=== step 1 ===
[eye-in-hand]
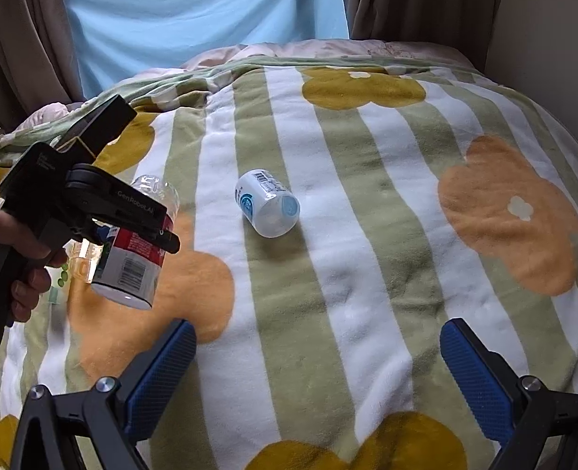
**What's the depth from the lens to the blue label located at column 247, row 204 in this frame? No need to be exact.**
Approx. 333mm.

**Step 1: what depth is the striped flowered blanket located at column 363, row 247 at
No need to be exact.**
Approx. 326mm.

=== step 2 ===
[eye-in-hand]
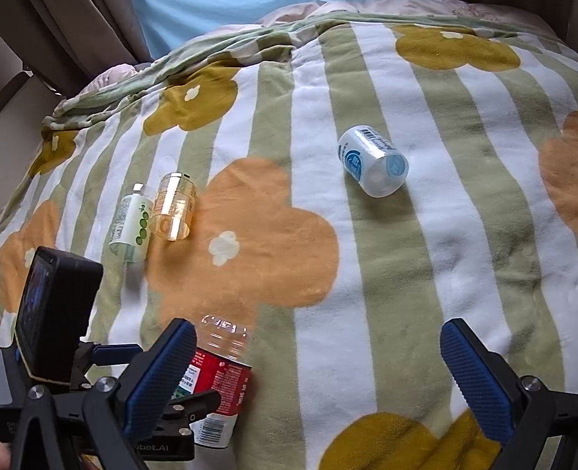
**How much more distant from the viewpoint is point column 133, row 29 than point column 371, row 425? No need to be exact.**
Approx. 548mm.

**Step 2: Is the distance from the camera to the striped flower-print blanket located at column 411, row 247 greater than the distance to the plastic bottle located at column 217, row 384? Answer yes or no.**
Yes.

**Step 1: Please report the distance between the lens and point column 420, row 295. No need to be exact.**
Approx. 294mm.

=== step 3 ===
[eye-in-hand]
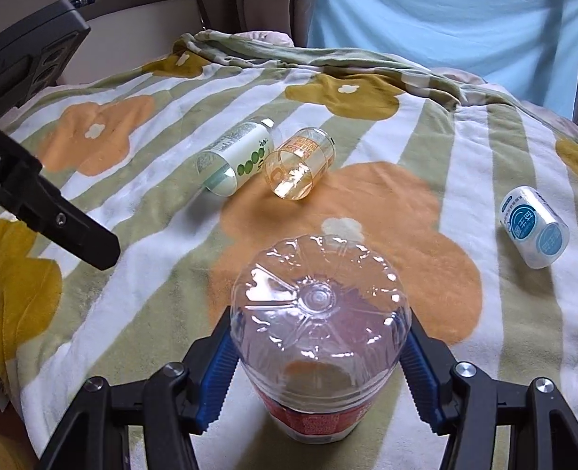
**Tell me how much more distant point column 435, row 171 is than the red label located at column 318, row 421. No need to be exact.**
Approx. 238mm.

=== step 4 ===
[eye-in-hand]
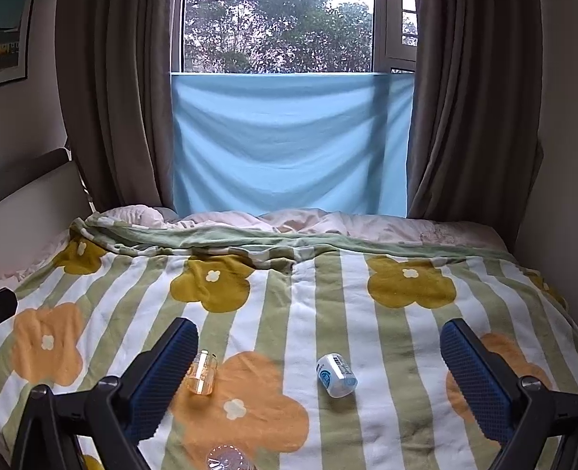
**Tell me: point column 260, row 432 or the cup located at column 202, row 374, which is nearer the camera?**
Point column 260, row 432.

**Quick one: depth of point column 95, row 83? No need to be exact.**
Approx. 901mm.

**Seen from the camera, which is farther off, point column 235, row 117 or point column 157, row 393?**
Point column 235, row 117.

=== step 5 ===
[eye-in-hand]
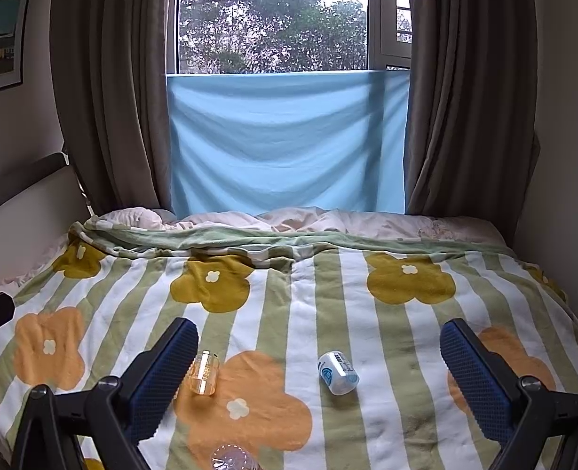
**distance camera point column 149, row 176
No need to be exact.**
Approx. 1107mm.

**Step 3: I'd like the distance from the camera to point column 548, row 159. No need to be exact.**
Approx. 308mm.

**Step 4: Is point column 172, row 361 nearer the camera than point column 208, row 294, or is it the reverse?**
Point column 172, row 361.

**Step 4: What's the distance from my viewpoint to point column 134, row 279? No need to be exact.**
Approx. 781mm.

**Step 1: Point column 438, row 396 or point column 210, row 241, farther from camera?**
Point column 210, row 241.

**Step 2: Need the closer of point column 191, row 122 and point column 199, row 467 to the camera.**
Point column 199, row 467.

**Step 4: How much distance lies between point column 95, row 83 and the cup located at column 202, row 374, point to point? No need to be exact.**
Approx. 1200mm.

